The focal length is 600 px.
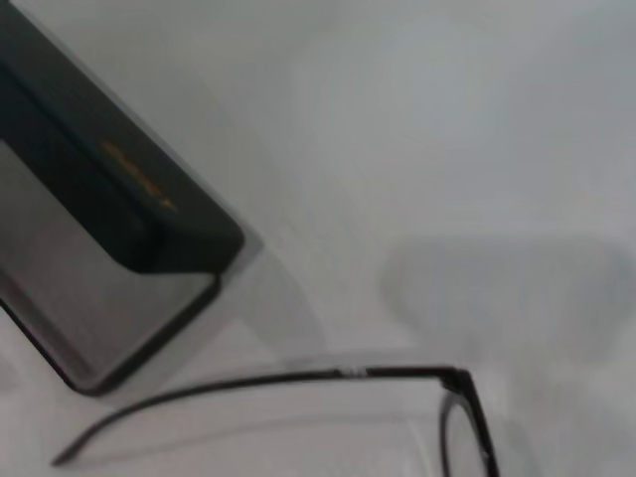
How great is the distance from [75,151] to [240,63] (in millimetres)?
122

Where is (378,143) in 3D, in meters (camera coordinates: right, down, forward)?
(0.026, -0.047, 0.290)

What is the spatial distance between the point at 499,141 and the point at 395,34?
0.076 meters

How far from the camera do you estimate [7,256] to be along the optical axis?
0.921ft

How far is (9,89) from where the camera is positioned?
20.9 centimetres

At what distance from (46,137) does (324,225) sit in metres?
0.122

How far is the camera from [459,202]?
0.282 meters

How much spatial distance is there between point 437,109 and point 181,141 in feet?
0.411

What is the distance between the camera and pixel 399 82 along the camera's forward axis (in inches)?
11.77

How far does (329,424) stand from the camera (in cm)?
25.4

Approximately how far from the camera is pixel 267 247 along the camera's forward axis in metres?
0.275

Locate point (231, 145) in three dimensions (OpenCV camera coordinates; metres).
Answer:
(-0.045, -0.045, 0.289)

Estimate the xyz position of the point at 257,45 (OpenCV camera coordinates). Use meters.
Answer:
(-0.034, -0.098, 0.304)

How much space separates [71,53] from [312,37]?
0.393 ft

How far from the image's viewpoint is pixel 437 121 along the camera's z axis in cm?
29.3

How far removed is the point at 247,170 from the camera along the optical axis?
11.24 inches

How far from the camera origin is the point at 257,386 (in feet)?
0.847

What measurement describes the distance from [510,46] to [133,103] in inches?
7.46
